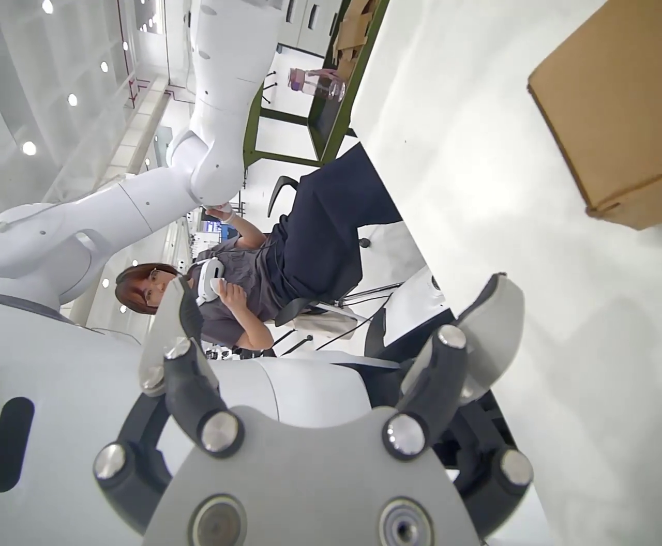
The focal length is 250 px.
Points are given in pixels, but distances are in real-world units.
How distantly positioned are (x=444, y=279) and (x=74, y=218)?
49.0 cm

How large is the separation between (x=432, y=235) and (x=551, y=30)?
20.1 centimetres

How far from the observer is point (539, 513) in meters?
0.173

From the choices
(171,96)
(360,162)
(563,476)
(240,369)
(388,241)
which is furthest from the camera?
(171,96)

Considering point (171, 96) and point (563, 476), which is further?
point (171, 96)

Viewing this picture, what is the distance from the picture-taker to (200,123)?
34.7 cm

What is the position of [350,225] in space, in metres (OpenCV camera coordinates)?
(0.073, -0.106, 0.668)

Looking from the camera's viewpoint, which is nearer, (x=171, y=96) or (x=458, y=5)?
(x=458, y=5)

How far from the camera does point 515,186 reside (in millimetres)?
200

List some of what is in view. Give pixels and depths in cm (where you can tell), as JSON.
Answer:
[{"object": "carton", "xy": [604, 118]}, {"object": "person", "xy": [243, 278], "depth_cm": 91.4}]

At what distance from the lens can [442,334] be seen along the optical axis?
7.8 cm

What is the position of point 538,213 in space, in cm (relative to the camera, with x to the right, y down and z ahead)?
(17.0, -4.1, 18.4)

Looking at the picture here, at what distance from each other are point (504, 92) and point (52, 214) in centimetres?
54.2

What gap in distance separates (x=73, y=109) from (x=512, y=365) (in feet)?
22.913

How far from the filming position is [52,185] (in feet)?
13.111

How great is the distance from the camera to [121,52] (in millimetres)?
5068

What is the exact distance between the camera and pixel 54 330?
0.777ft

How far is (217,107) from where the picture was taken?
0.325m
